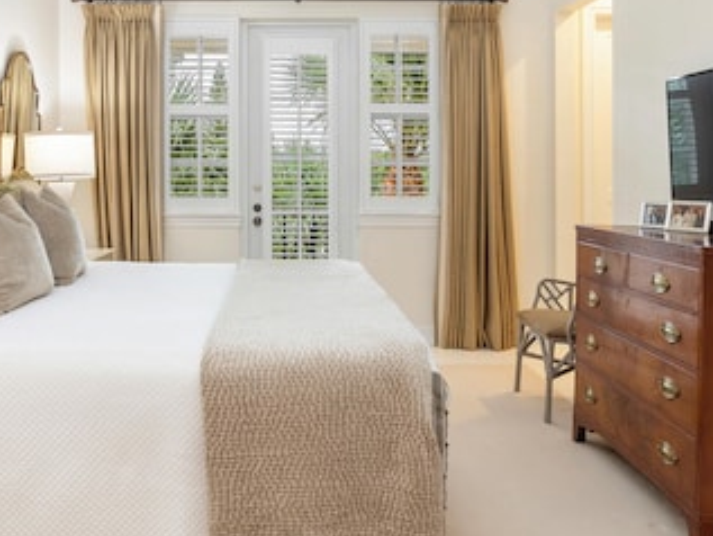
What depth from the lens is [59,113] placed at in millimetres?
4592

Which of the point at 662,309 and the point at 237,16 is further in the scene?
the point at 237,16

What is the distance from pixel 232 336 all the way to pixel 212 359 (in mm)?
165

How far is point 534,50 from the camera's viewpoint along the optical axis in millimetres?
4886

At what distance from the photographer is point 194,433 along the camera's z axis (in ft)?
5.77

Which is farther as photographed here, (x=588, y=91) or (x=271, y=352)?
(x=588, y=91)

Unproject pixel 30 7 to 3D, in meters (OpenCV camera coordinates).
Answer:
(-2.04, -1.62, 3.95)

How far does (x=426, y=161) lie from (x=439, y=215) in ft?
1.31

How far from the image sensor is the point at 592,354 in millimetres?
3164

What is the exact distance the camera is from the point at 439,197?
16.2ft

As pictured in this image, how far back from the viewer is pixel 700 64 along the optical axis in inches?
126

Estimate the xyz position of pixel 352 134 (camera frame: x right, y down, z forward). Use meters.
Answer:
(-0.04, -0.98, 4.91)

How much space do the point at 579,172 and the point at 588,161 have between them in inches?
4.0

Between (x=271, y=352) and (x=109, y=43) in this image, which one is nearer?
(x=271, y=352)

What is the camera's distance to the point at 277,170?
16.1 ft

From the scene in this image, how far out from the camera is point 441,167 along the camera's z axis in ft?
16.1

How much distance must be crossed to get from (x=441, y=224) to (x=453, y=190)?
256 mm

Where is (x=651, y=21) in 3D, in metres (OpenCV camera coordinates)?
(1.51, -1.28, 3.59)

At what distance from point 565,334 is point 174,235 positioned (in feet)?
8.99

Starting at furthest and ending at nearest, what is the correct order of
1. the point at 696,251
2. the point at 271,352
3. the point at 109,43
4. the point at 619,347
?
the point at 109,43 > the point at 619,347 > the point at 696,251 > the point at 271,352

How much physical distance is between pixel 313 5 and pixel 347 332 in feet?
11.3

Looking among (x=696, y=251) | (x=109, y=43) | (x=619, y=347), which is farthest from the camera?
(x=109, y=43)

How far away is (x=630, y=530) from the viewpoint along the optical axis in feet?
8.49
